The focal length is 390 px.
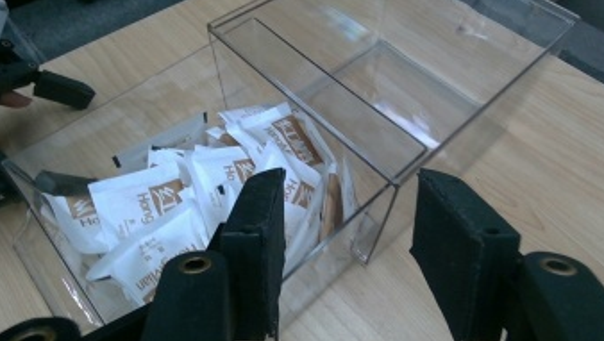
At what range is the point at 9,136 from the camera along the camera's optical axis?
0.331 meters

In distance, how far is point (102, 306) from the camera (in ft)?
0.617

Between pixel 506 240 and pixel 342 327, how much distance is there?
0.202 metres

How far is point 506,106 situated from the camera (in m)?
0.247

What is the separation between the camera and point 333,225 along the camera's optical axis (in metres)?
0.216

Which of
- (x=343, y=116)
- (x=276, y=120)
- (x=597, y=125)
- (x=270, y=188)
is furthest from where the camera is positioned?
(x=597, y=125)

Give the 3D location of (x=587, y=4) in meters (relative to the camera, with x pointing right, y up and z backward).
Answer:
(1.027, 0.600, -1.354)

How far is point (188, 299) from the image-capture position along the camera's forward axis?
0.200ft

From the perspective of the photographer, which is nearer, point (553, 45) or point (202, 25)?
point (553, 45)

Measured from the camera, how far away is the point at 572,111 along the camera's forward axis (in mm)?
345

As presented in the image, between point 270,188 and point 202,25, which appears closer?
point 270,188

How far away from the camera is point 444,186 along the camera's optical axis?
0.293ft

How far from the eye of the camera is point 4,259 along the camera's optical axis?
0.273 m

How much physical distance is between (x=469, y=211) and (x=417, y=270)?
206mm

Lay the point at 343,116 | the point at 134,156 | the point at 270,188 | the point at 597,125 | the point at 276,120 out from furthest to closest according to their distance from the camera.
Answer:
the point at 597,125 > the point at 276,120 > the point at 134,156 > the point at 343,116 > the point at 270,188

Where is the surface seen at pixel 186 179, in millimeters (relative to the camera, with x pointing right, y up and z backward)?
(-68, -5, -234)

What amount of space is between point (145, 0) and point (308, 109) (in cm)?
133.9

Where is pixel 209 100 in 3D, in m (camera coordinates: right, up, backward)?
(-0.064, 0.049, -0.276)

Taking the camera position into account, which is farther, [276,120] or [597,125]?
[597,125]

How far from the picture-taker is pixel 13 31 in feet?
3.874

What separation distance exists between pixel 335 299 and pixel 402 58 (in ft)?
0.801

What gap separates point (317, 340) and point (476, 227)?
200mm

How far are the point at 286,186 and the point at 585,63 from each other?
1.373 meters
